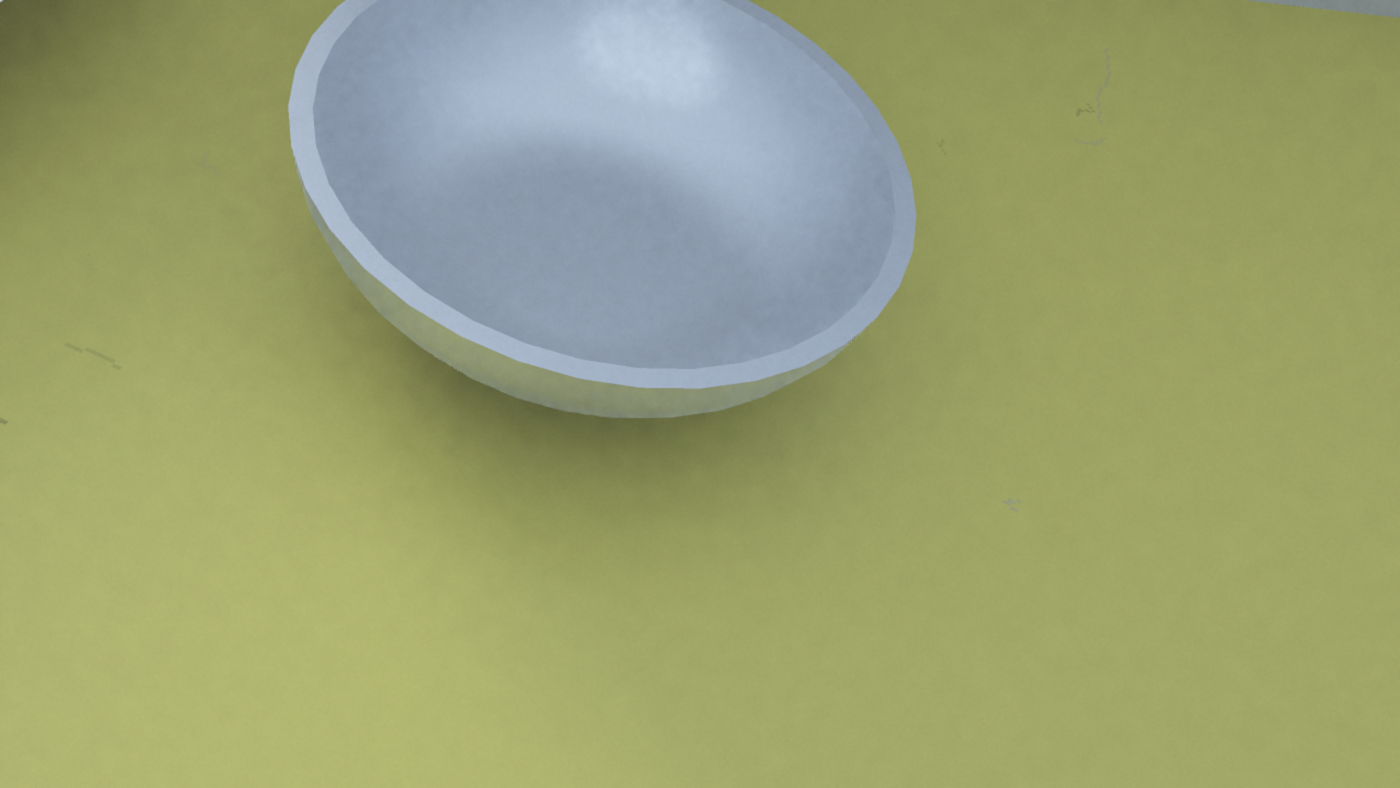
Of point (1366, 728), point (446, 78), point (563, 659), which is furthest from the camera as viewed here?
point (446, 78)

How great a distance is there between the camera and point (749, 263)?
10.14 inches

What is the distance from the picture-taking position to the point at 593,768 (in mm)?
205

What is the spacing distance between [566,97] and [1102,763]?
0.121 metres

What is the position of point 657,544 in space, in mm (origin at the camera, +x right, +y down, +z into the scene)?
(-5, 19, 228)

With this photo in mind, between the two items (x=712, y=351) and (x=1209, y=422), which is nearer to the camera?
(x=712, y=351)

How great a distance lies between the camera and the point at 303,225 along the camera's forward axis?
248mm

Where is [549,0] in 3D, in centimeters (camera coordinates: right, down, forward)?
(-2.2, -5.7, 26.3)

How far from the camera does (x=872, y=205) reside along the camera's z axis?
249mm

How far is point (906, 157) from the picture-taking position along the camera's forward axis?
0.290m

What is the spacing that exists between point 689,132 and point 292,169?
0.190 feet

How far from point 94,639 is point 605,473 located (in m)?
0.066

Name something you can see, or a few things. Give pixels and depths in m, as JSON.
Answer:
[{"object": "bowl", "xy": [602, 194], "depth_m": 0.261}]

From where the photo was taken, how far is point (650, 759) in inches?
8.17

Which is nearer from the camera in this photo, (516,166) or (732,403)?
(732,403)

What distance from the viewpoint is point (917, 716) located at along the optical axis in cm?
22.1

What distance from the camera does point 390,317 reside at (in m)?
0.218

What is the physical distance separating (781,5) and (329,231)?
11.9 cm
